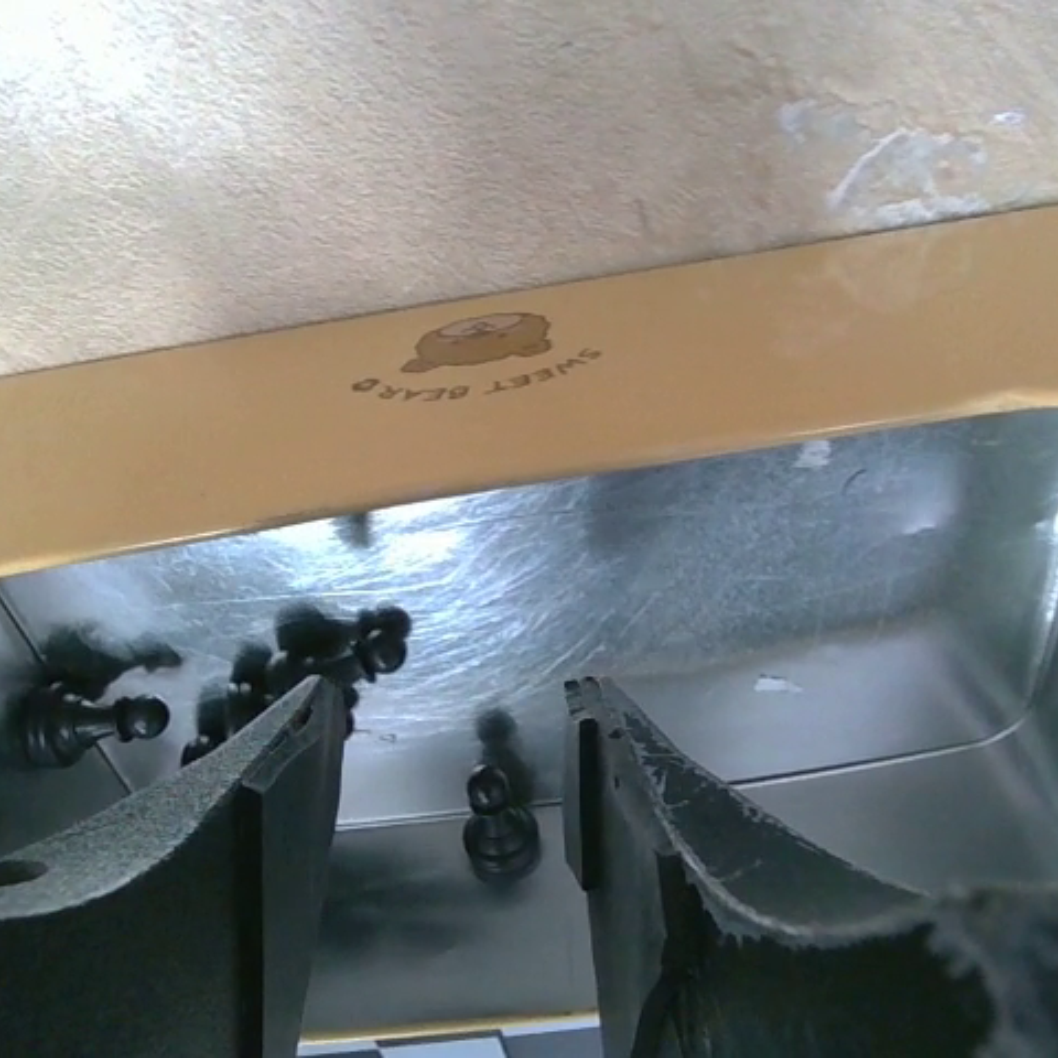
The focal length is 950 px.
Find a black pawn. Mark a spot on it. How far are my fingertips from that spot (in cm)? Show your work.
Where the fingertips would meet: pixel (464, 698), depth ≈ 14.8 cm
Black pawn: pixel (503, 827), depth ≈ 19.1 cm
Forward = object depth - fingertip depth = 19.1 - 14.8 = 4.3 cm
Right of the fingertips ≈ 0.6 cm
Down from the fingertips ≈ 3.3 cm
Straight-line distance = √(forward² + right² + down²) = √(4.3² + 0.6² + 3.3²) = 5.5 cm
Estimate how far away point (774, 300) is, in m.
0.118
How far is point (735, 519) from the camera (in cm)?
16.0
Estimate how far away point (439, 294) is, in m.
0.137
